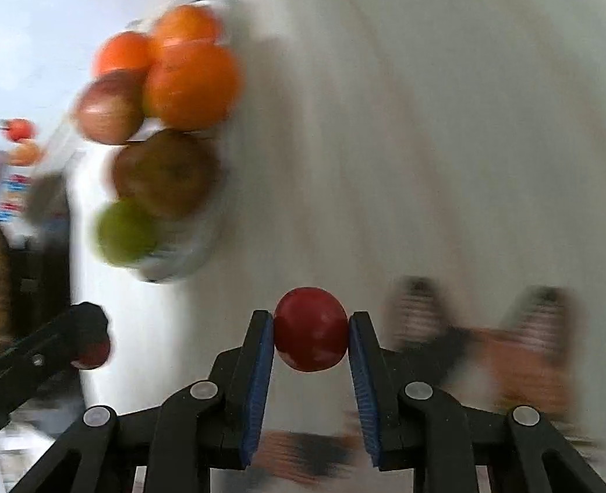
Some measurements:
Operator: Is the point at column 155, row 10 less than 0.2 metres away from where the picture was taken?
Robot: No
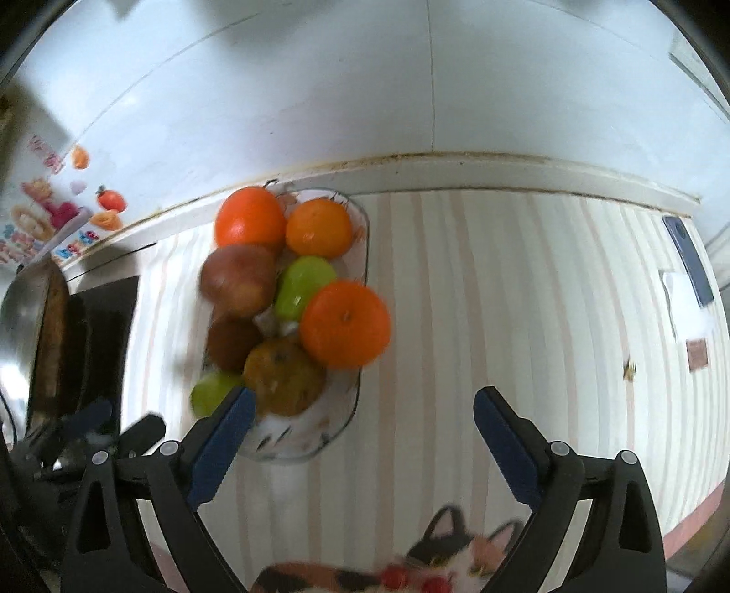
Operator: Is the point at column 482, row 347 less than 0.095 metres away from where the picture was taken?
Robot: No
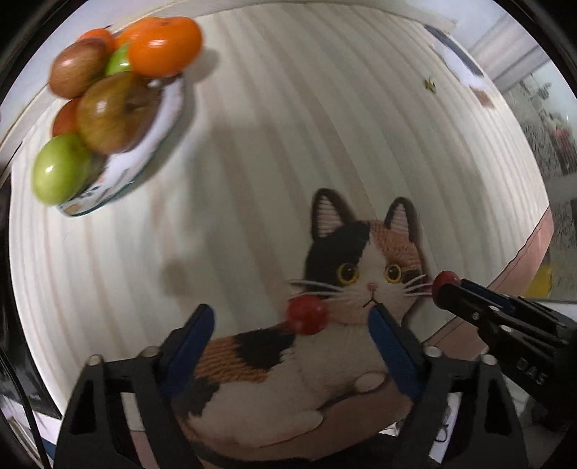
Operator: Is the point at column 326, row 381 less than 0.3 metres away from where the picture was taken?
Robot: Yes
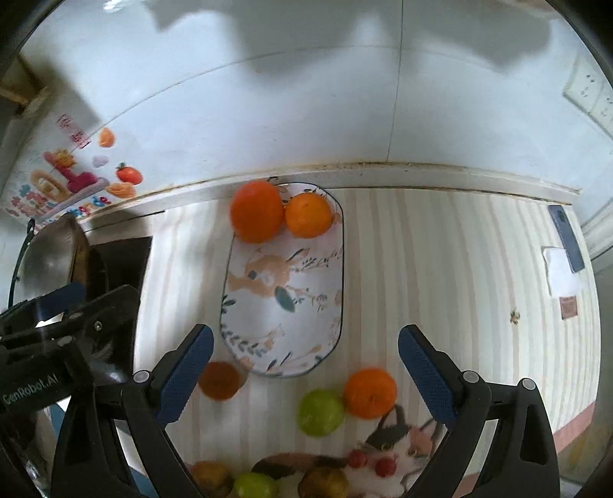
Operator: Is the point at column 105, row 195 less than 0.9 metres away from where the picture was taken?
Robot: Yes
